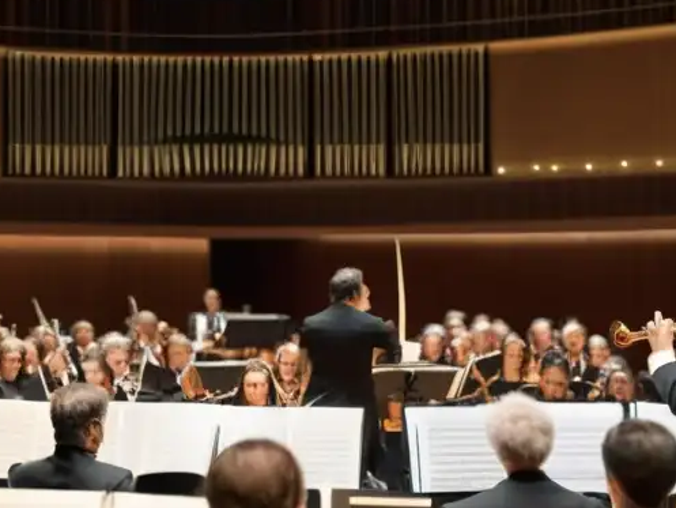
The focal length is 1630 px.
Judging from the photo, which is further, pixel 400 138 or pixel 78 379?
pixel 400 138

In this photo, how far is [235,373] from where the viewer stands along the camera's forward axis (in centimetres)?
987

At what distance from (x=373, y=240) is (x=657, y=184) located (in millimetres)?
3763

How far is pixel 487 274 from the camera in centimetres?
1764

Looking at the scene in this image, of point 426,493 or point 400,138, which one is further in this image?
point 400,138

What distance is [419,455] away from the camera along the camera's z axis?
6.24 metres

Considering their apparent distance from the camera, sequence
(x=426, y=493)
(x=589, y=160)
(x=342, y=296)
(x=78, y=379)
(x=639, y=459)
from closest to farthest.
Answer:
1. (x=639, y=459)
2. (x=426, y=493)
3. (x=342, y=296)
4. (x=78, y=379)
5. (x=589, y=160)

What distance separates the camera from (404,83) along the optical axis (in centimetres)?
1745

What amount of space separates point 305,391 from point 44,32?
410 inches

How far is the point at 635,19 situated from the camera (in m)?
15.6

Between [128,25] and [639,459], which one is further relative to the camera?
[128,25]

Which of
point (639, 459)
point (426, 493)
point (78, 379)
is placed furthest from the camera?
point (78, 379)

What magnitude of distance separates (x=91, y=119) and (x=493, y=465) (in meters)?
12.1

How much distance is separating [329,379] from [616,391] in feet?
6.57

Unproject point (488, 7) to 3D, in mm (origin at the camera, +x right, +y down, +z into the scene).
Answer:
(1560, -2543, 16935)

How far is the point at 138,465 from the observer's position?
21.9ft

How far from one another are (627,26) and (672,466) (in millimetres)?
12157

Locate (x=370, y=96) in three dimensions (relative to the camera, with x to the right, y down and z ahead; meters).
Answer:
(0.35, -1.69, 17.57)

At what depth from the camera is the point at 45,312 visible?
17.7m

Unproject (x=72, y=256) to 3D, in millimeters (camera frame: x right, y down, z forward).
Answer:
(-2923, 31, 17919)

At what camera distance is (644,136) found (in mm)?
15785

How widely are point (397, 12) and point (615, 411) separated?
11359mm

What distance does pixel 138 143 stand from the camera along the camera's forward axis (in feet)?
58.1
